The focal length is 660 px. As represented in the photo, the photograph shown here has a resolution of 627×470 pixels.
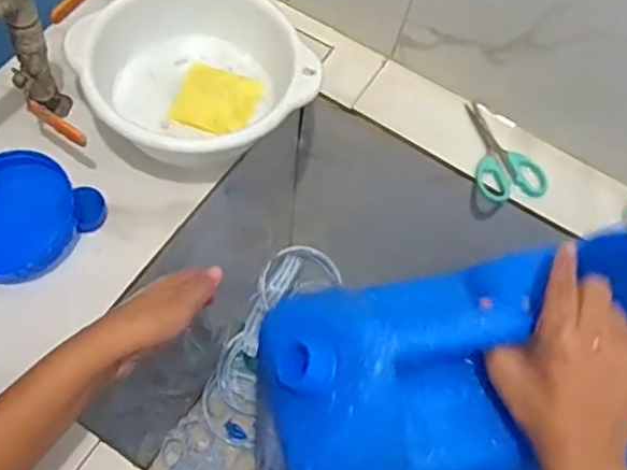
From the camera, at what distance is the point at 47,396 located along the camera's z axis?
16.58 inches

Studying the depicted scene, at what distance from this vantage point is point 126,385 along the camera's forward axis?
0.896 metres

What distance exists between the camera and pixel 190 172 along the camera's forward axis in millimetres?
635

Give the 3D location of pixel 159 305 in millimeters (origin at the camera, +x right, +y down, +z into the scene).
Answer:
(-117, 53, 485)

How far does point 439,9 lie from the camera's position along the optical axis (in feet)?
2.173

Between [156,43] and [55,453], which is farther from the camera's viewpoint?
[156,43]

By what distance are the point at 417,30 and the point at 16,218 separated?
44.0cm

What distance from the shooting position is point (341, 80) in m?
0.716

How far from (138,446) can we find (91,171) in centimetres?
44.1

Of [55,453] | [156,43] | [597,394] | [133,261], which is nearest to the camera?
[597,394]

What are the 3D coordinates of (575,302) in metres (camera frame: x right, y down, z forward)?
(0.166, 0.044, 0.441)

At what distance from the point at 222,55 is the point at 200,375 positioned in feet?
1.514

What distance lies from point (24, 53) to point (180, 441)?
56.1 centimetres

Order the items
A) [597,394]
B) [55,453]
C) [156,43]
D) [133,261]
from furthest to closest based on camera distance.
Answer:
[156,43], [133,261], [55,453], [597,394]

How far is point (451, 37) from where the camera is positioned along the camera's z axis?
68.0 centimetres

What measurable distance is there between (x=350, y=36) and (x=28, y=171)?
0.379 metres

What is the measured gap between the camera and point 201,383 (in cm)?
92.7

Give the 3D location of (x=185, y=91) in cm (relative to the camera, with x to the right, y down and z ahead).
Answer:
(-13.0, -14.3, 65.1)

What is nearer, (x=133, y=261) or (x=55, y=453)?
(x=55, y=453)

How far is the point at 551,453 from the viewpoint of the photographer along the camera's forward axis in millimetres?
416

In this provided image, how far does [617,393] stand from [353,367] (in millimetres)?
159

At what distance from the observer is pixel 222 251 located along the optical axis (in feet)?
2.999

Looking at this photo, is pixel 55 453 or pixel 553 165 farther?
pixel 553 165
